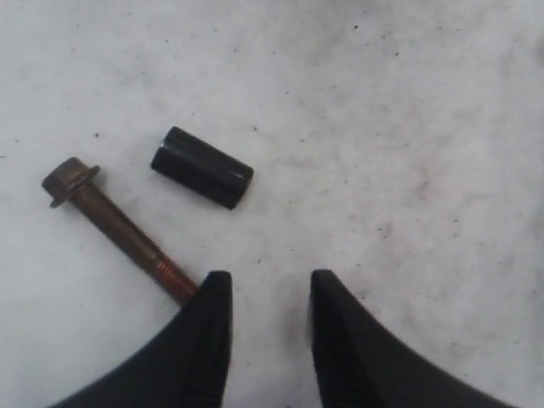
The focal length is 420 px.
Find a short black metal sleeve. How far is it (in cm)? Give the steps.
Position in the image: (202, 167)
Endpoints: (161, 146), (245, 192)
Apparent size = sqrt((245 - 161)^2 + (192 - 146)^2) = 96 px
True size: about 3.3 cm
Depth = focal length * true size / apparent size = 420 * 3.3 / 96 = 14.4 cm
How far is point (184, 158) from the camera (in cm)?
14.4
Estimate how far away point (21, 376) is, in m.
0.15
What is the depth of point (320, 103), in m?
0.17
